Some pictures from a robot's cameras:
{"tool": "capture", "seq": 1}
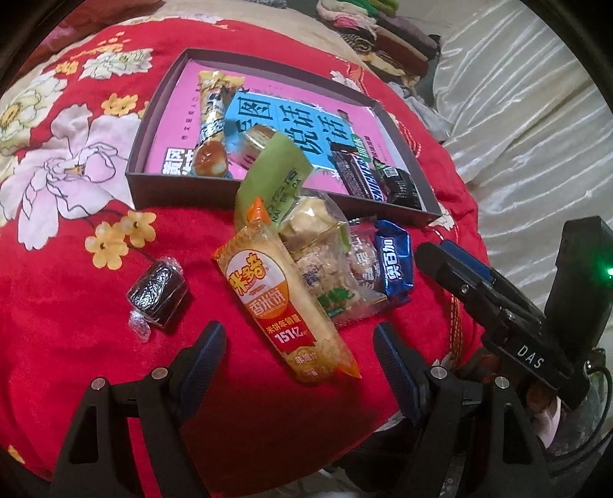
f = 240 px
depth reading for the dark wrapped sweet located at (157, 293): 10.1 cm
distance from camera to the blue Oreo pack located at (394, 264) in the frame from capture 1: 16.9 cm
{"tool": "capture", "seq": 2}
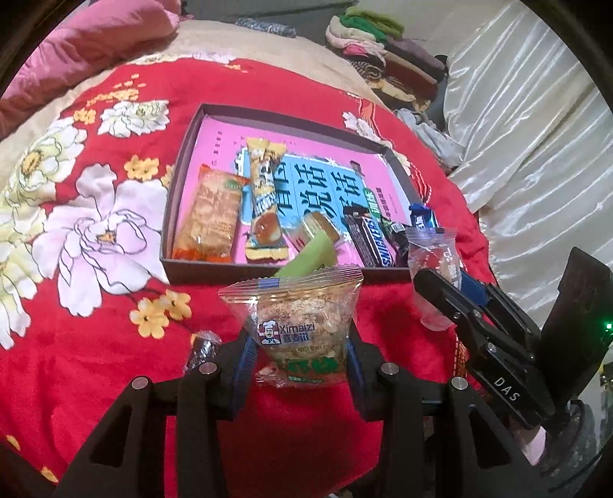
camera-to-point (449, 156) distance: 116.8 cm
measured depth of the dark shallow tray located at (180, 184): 18.8 cm
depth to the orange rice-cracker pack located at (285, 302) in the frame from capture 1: 10.8 cm
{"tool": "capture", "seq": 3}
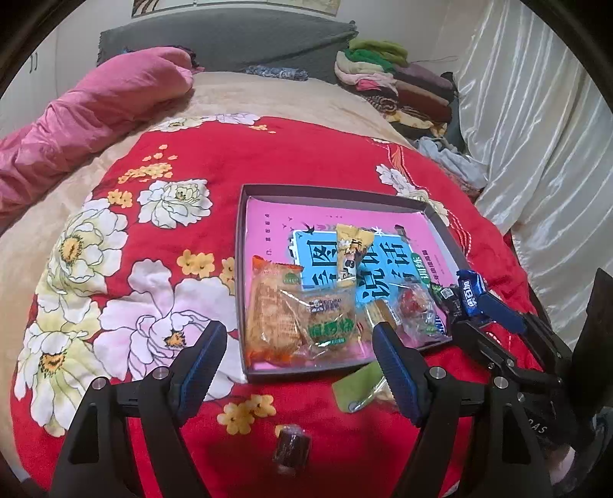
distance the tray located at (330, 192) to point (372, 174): 18.0 cm
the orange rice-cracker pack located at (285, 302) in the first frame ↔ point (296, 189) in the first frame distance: 7.1 cm
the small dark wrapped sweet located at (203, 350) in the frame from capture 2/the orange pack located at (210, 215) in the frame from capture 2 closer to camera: the small dark wrapped sweet
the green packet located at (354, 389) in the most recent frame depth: 16.3 cm
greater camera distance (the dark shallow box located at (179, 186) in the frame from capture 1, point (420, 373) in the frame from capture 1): the dark shallow box located at (179, 186) in the frame from capture 1
